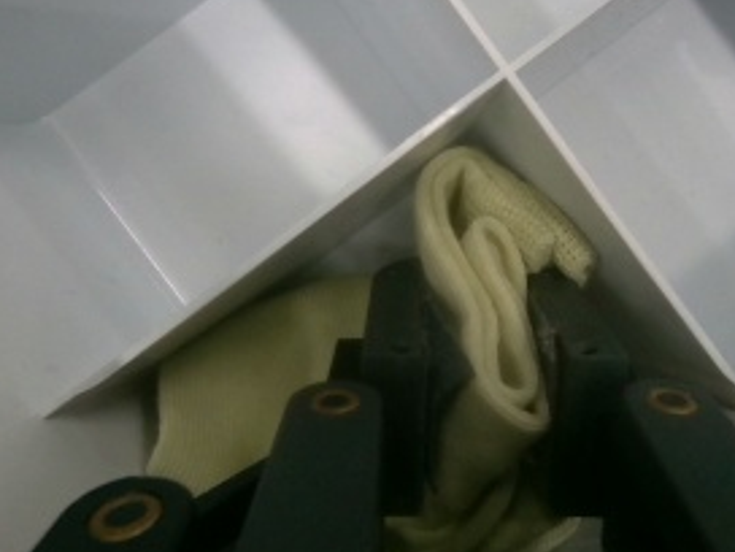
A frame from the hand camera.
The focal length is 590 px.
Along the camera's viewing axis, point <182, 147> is 0.136 m out.
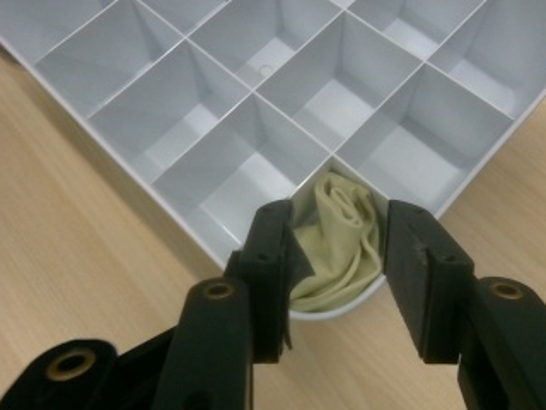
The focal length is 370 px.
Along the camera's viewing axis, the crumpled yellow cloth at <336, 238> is 0.174 m out.
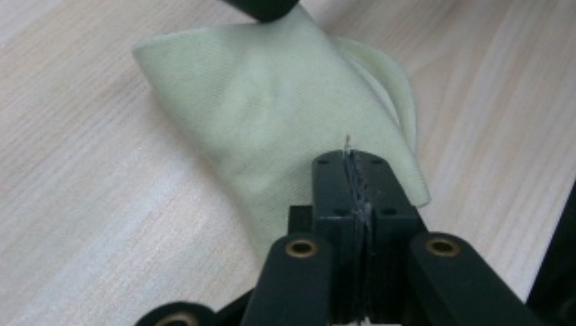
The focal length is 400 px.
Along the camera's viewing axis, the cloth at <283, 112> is 0.100 m out.
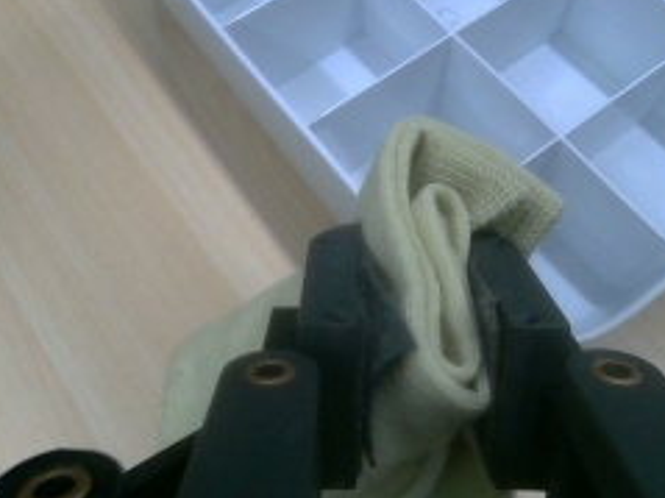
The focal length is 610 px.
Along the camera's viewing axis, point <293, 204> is 0.281 m out.
